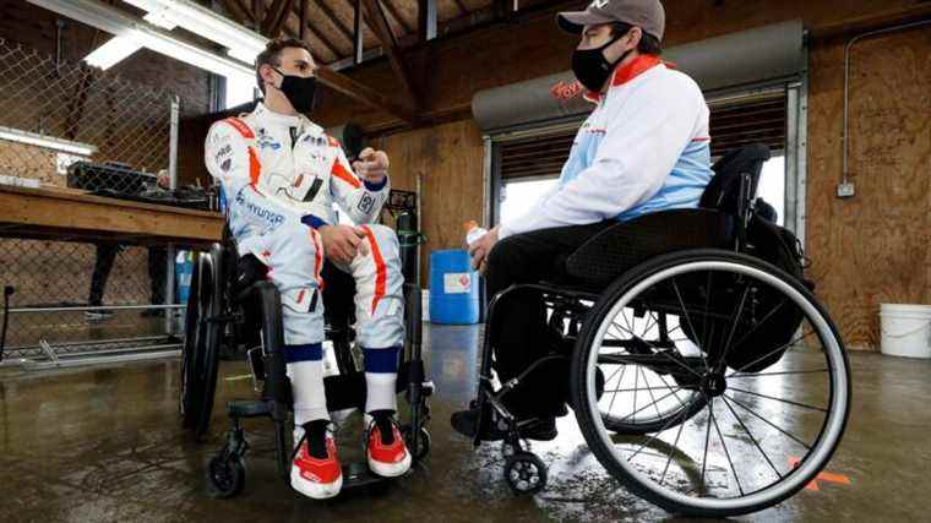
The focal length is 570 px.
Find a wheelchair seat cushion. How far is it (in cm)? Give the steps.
Location: (647, 243)
Edge pixels: (566, 267), (730, 218)
Apparent size = sqrt((730 - 566)**2 + (267 - 218)**2) = 171 px
Actual size ~ 38.4 cm
Depth = focal length * actual size / apparent size = 570 * 38.4 / 171 = 128.0 cm
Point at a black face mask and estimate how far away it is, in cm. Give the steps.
Location: (594, 65)
Edge pixels: (576, 77), (622, 37)
Apparent size = sqrt((622 - 576)**2 + (77 - 37)**2) = 61 px
Actual size ~ 16.8 cm
Depth = focal length * actual size / apparent size = 570 * 16.8 / 61 = 157.0 cm
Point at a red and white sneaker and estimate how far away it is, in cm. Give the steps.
Location: (316, 466)
Edge pixels: (312, 423), (319, 499)
Apparent size = sqrt((319 - 312)**2 + (499 - 423)**2) = 76 px
Actual size ~ 17.4 cm
Depth = focal length * actual size / apparent size = 570 * 17.4 / 76 = 130.5 cm
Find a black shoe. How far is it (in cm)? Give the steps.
Location: (500, 426)
Edge pixels: (450, 421), (557, 431)
Apparent size = sqrt((557 - 450)**2 + (431 - 421)**2) = 107 px
Actual size ~ 26.9 cm
Depth = focal length * actual size / apparent size = 570 * 26.9 / 107 = 143.3 cm
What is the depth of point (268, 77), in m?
1.780
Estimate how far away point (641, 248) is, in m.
1.273
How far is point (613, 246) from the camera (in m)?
1.273
